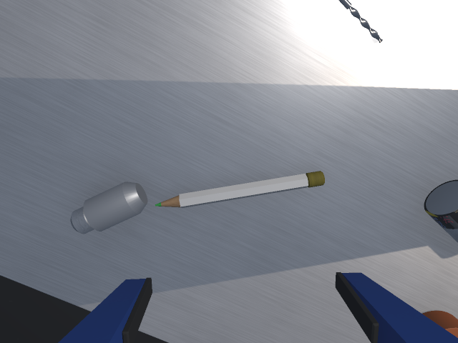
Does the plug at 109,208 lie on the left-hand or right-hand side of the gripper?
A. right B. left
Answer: B
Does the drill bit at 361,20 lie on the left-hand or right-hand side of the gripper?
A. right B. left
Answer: A
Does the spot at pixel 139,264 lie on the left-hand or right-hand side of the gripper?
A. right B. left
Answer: B
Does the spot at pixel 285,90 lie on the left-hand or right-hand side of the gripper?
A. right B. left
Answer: A
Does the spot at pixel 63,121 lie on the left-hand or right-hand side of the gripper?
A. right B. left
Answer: B
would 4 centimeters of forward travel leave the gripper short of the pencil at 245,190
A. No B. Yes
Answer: B
